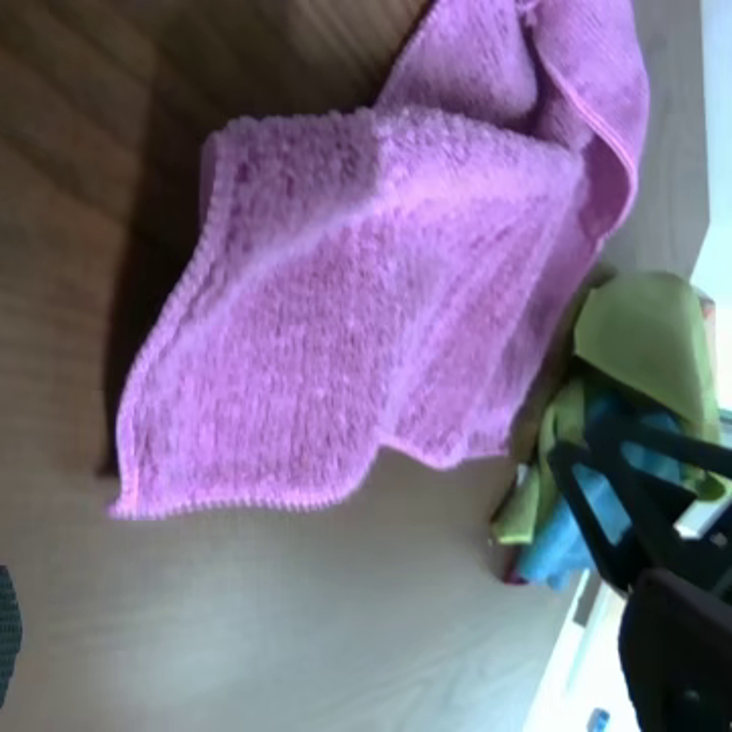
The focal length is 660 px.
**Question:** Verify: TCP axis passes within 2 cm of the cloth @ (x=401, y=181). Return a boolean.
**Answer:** false

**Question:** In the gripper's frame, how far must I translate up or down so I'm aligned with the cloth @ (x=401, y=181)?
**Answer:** up 4.3 cm

